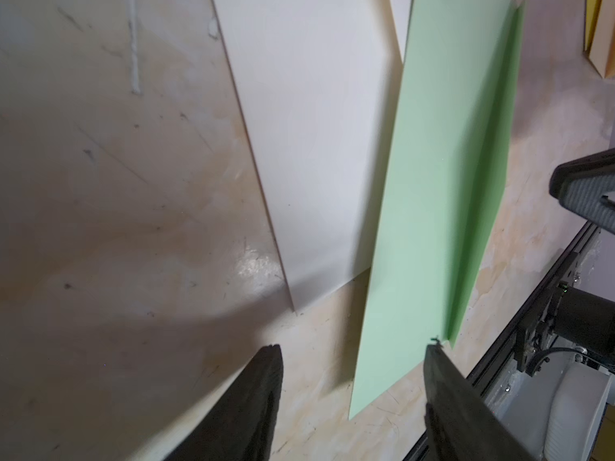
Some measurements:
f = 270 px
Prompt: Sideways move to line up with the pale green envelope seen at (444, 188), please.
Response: About 0.052 meters to the right, I think.

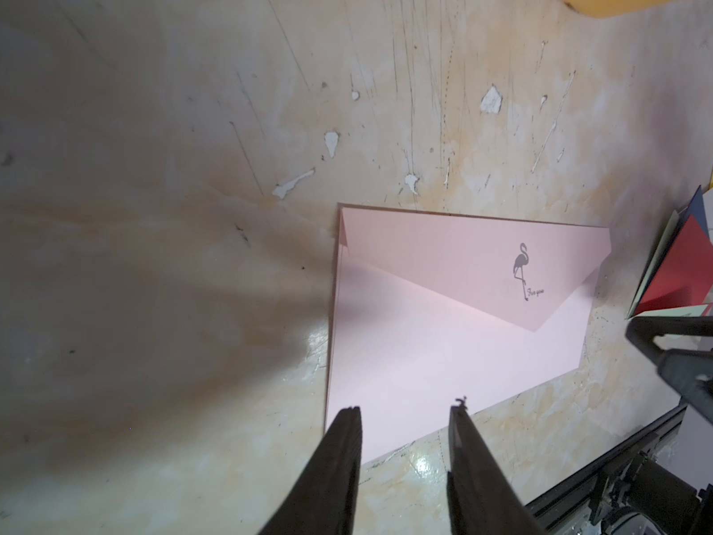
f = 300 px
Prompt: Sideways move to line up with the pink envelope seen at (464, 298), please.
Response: About 0.035 meters to the right, I think.

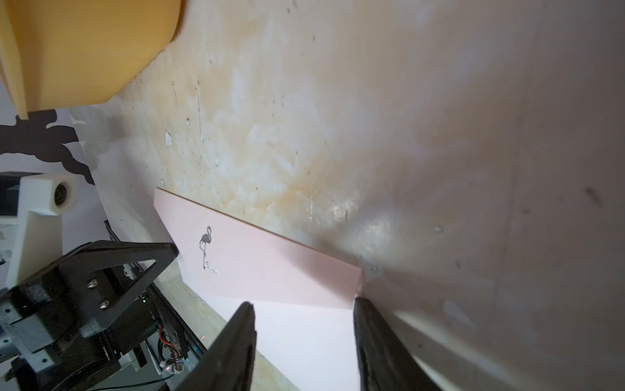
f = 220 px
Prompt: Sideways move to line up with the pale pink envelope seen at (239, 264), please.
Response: About 0.048 meters to the left, I think.

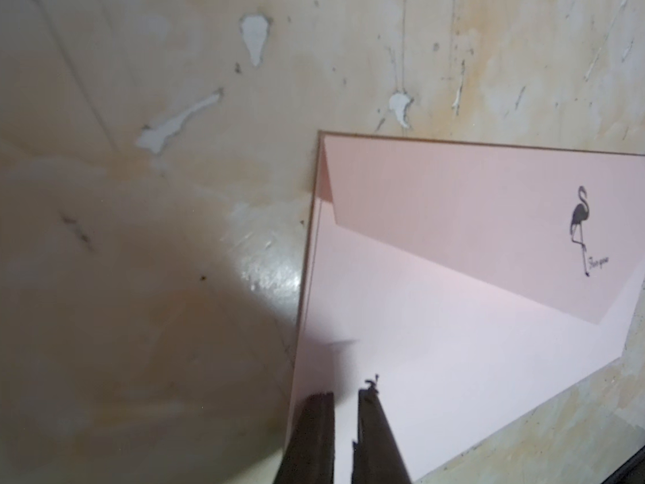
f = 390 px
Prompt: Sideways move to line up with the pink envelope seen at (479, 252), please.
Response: About 0.044 meters to the right, I think.

